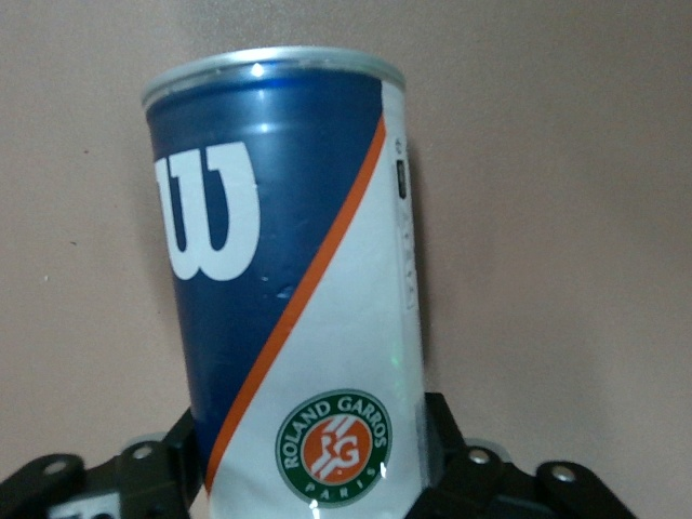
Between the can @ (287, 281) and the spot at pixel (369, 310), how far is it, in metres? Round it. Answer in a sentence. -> A straight line from the spot at pixel (369, 310) to the can @ (287, 281) would be 0.02 m long.
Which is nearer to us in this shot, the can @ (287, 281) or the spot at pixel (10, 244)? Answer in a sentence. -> Of the can @ (287, 281) and the spot at pixel (10, 244), the one in front from the camera's view is the can @ (287, 281).
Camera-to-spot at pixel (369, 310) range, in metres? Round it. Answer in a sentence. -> The spot at pixel (369, 310) lies at roughly 0.11 m from the camera.
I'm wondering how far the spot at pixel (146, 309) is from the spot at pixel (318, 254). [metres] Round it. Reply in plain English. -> Straight-line distance, the spot at pixel (318, 254) to the spot at pixel (146, 309): 0.11 m.
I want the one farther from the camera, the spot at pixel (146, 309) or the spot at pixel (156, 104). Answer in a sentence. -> Comparing how far the spot at pixel (146, 309) and the spot at pixel (156, 104) are from the camera, the farther is the spot at pixel (146, 309).
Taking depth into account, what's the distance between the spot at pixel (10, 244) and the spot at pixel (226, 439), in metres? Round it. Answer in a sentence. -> The Euclidean distance from the spot at pixel (10, 244) to the spot at pixel (226, 439) measures 0.14 m.
